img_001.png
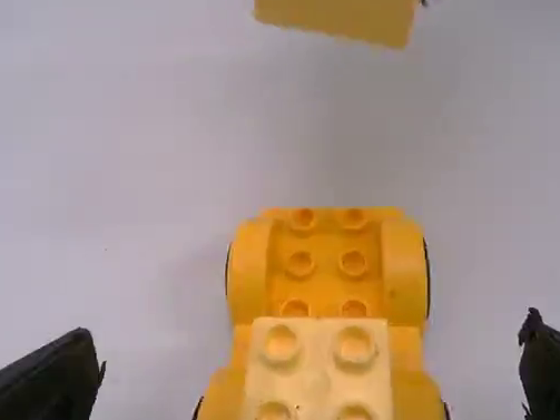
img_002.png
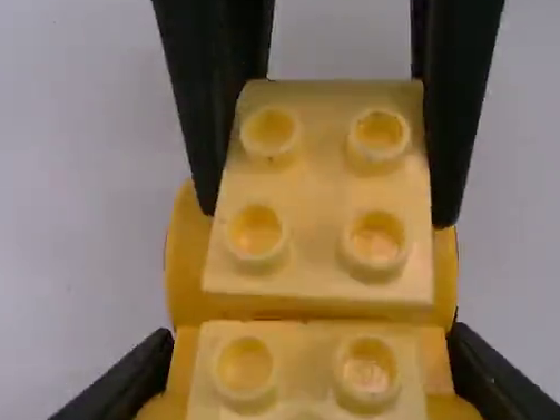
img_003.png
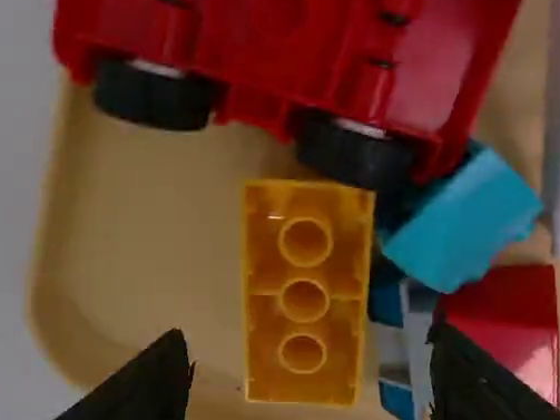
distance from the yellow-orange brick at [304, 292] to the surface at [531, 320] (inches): 2.3
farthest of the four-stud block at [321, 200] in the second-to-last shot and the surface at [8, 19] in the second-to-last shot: surface at [8, 19] in the second-to-last shot
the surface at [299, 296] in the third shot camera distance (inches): 4.6
